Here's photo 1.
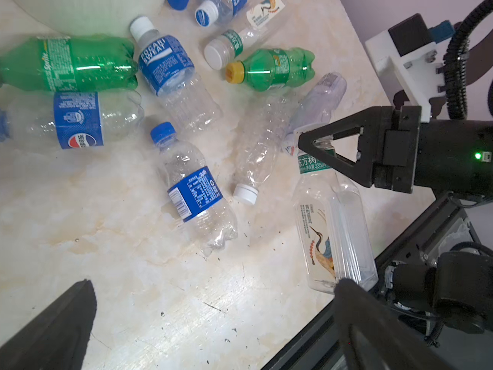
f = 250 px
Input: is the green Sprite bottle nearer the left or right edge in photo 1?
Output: left
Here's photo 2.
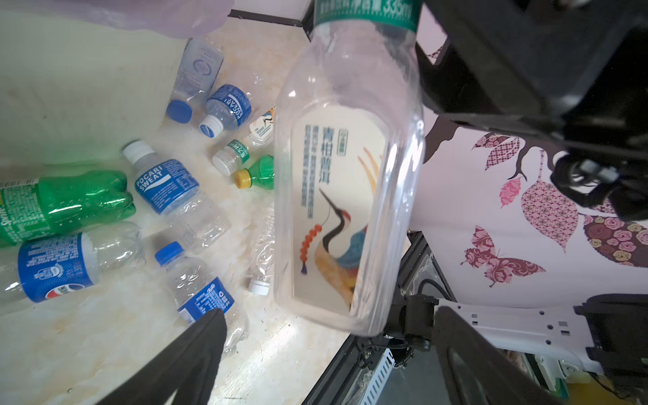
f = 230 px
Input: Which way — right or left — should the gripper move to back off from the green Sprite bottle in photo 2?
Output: right
